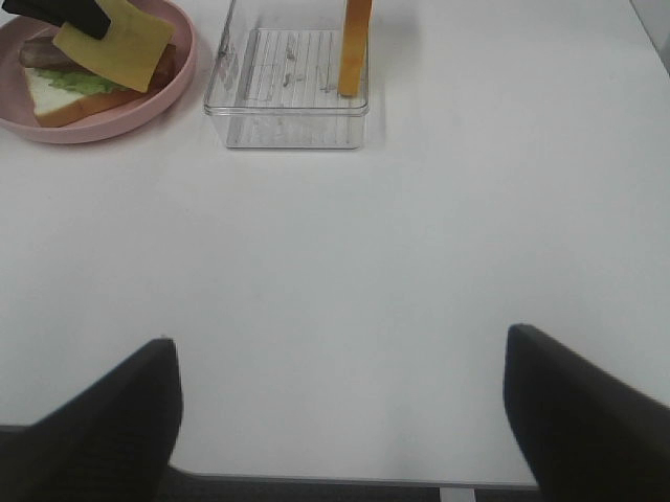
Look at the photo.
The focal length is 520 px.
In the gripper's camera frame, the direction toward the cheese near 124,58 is up.
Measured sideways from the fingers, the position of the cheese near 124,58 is seventeen centimetres to the left.
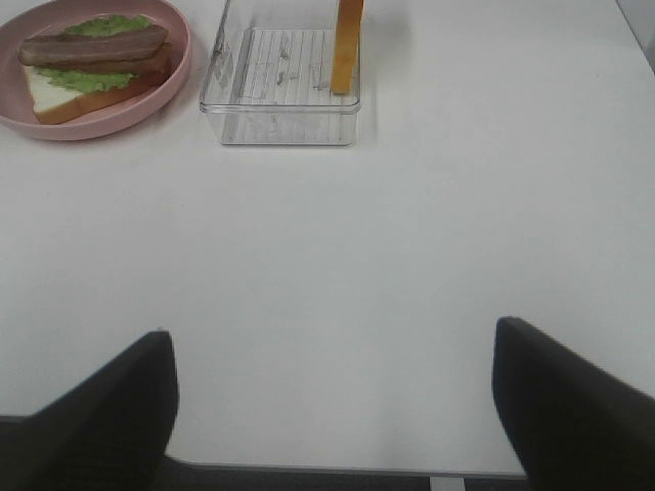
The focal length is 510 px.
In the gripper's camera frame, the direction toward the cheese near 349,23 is up.
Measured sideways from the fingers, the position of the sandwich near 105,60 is nineteen centimetres to the left.
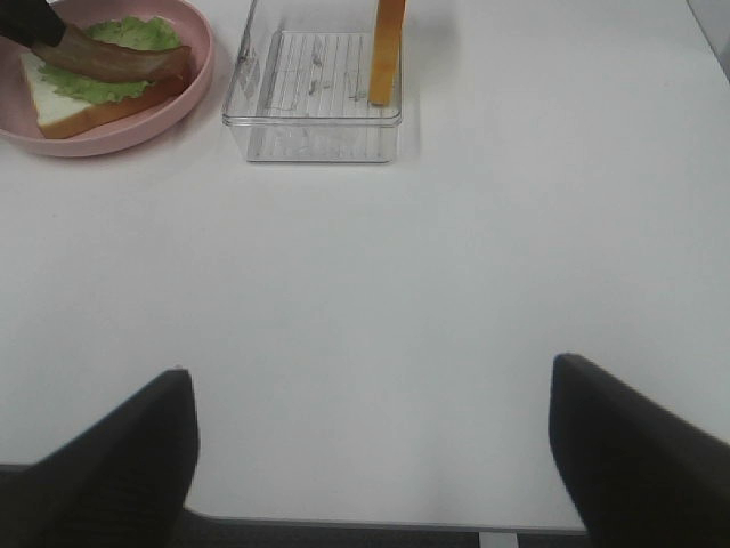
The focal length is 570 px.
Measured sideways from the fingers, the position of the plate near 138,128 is seventeen centimetres to the left.
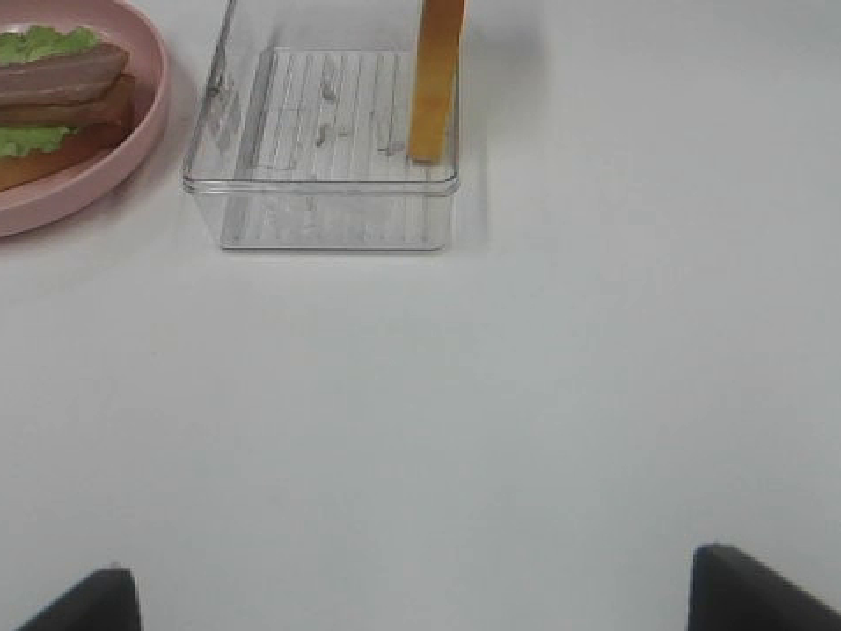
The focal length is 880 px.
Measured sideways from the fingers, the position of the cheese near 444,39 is three centimetres to the right.
